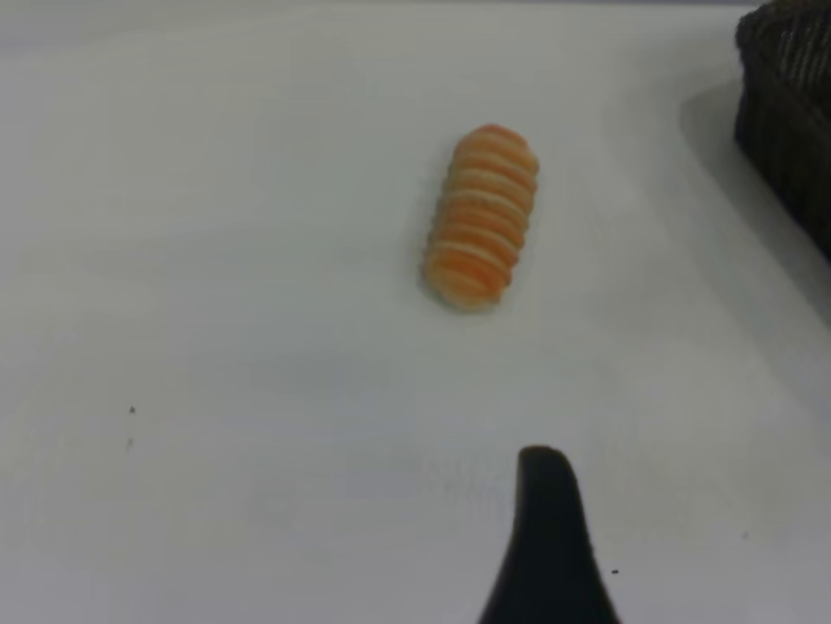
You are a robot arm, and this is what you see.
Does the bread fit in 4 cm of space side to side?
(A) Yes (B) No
(B) No
